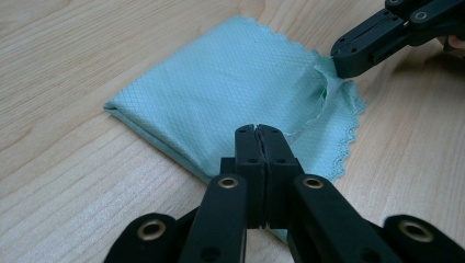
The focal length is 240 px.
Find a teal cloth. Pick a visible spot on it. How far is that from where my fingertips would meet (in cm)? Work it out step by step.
Where the fingertips would meet: pixel (252, 147), depth: about 11.4 cm
Teal cloth: pixel (242, 78), depth: about 15.7 cm
Ahead = object depth - fingertip depth = 15.7 - 11.4 = 4.3 cm
Right of the fingertips: about -0.3 cm
Down from the fingertips: about -4.3 cm
Straight-line distance = sqrt(ahead^2 + right^2 + down^2) = sqrt(4.3^2 + (-0.3)^2 + (-4.3)^2) = 6.1 cm
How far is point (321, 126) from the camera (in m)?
0.153
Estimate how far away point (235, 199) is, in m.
0.064
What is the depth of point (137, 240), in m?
0.054
